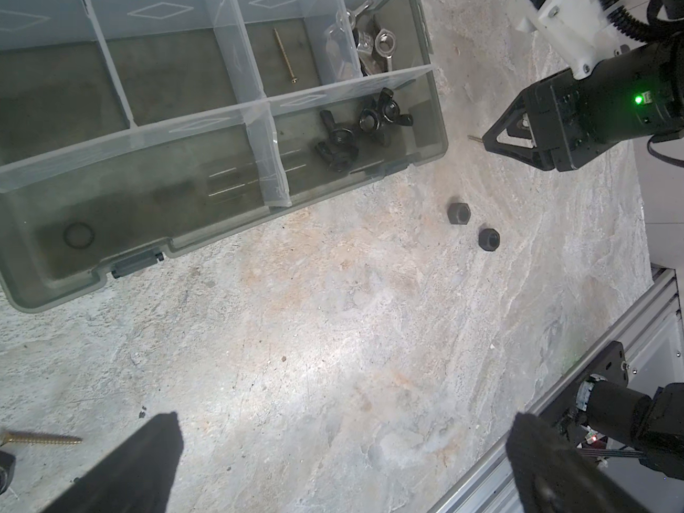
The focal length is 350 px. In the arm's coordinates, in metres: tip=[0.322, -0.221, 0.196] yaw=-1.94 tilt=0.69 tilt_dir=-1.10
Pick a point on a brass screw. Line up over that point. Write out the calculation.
Brass screw: at (13, 437)
Going straight down, the gripper lands at: (216, 311)
Offset right in the picture ≈ -0.111 m
Offset up in the picture ≈ -0.057 m
Picture right, in the arm's axes = (cos(yaw), sin(yaw)) = (cos(-1.94), sin(-1.94)) = (-0.361, -0.933)
Picture up, in the arm's axes = (-sin(yaw), cos(yaw)) = (0.933, -0.361)
Move = offset right × picture right + offset up × picture up = -0.111 × (-0.361, -0.933) + (-0.057) × (0.933, -0.361) = (-0.013, 0.124) m
Goal = tip + move = (0.322, -0.221) + (-0.013, 0.124) = (0.309, -0.097) m
Distance to move = √((-0.013)² + 0.124²) = 0.125 m
Lined up to begin with (within 0.02 m)? 0.125 ≥ 0.02, so no
